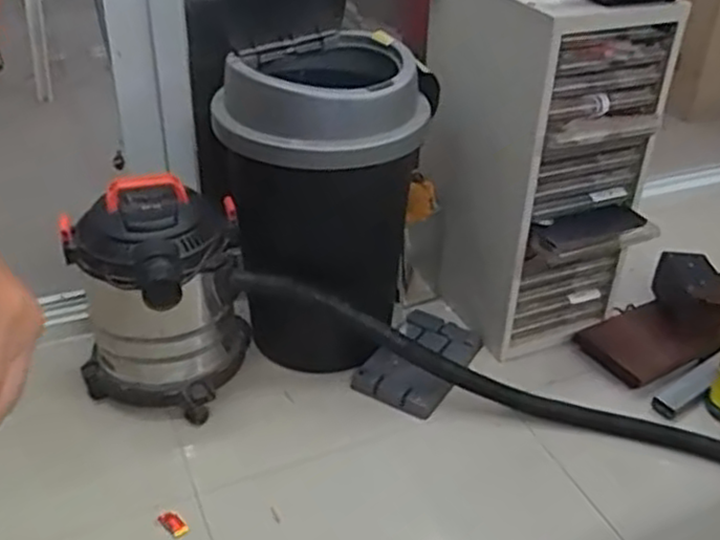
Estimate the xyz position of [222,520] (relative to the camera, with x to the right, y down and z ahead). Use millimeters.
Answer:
(-250, 458, 1391)

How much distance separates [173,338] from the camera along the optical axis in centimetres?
136.3

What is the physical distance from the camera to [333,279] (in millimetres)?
1322

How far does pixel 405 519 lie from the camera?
4.516ft

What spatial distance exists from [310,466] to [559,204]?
2.222 ft

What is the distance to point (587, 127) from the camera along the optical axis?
1.281 meters

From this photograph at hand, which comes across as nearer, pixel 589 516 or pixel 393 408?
pixel 589 516

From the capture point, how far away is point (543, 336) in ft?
5.176

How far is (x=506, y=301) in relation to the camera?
1.468m

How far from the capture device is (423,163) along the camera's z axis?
62.55 inches

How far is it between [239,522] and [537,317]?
717 millimetres

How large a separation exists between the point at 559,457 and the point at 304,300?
1.749 ft

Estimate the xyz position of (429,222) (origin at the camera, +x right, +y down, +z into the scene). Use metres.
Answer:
(0.155, -0.105, 1.692)

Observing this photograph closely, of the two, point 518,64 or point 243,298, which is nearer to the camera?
point 518,64

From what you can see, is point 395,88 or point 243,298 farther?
point 243,298

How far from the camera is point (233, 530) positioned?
138.7cm

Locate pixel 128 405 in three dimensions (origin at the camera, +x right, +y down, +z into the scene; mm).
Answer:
(-404, 236, 1335)

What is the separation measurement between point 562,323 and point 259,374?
2.121 feet

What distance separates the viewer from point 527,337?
5.217ft

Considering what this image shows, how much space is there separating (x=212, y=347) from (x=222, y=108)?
1.418 ft

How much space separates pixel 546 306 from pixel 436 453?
39.8 cm
